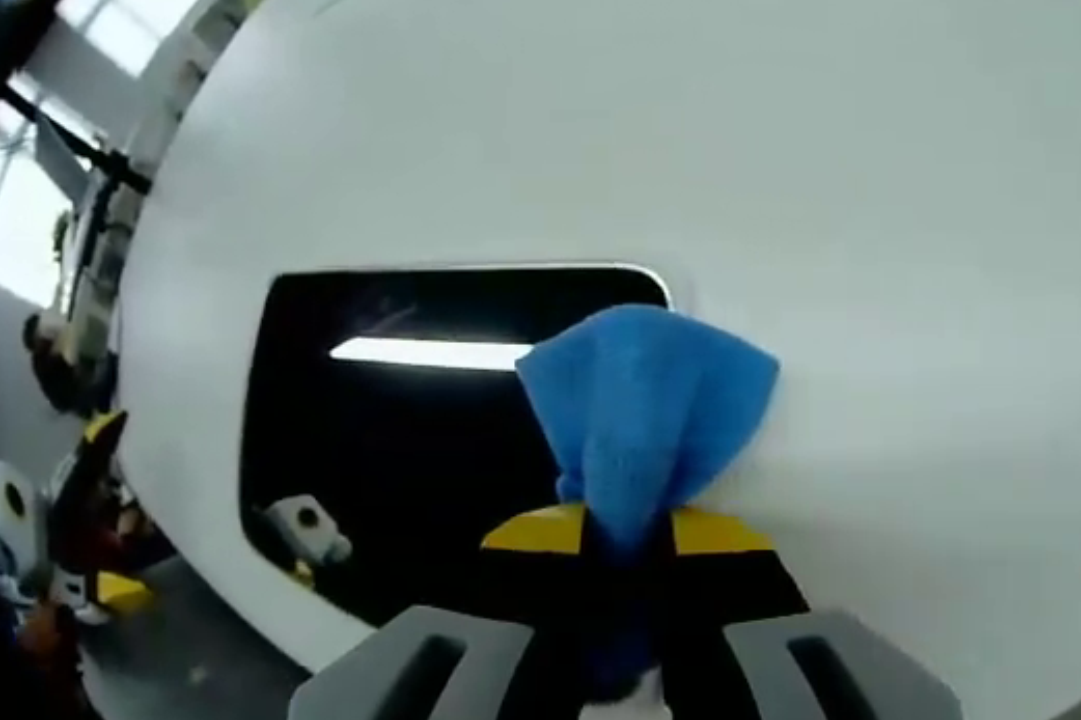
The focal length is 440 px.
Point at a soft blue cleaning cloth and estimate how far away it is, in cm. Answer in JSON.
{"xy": [648, 399], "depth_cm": 10.1}
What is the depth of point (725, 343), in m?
0.111
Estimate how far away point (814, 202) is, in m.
0.145
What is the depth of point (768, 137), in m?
0.156
